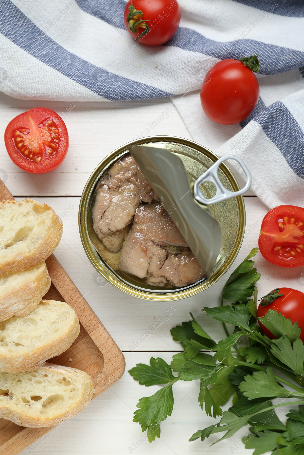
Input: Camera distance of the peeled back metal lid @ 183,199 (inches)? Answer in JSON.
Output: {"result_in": 8.8}
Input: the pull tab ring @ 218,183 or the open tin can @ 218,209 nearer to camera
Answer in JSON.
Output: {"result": "pull tab ring"}
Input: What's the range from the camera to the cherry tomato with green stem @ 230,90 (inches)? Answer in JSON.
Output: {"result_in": 10.7}
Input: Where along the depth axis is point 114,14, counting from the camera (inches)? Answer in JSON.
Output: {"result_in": 11.5}
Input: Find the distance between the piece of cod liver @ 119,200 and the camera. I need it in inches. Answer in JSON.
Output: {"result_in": 10.1}
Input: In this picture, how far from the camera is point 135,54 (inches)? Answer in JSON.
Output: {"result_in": 11.5}
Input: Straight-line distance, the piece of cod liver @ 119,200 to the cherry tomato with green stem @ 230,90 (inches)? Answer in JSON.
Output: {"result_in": 3.5}
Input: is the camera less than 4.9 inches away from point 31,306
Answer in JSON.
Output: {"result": false}
